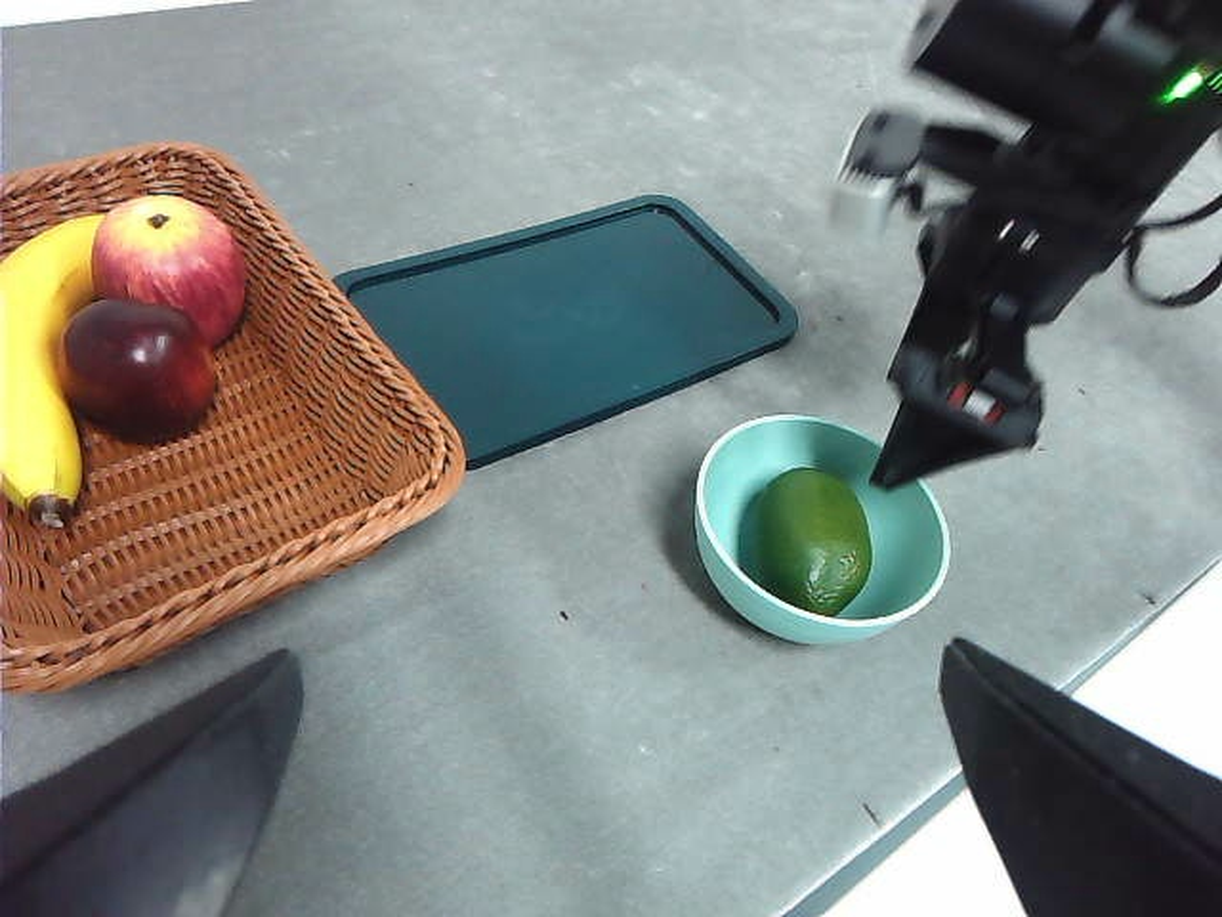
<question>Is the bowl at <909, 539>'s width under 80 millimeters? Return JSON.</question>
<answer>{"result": false}</answer>
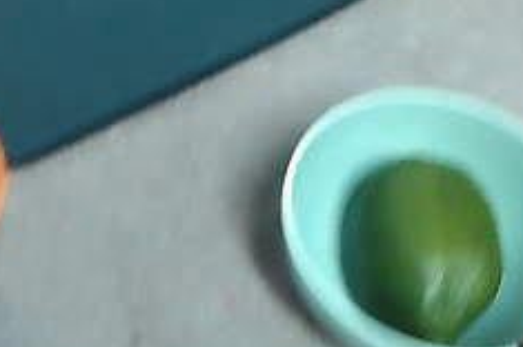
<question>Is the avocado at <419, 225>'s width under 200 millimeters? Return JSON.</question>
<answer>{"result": true}</answer>
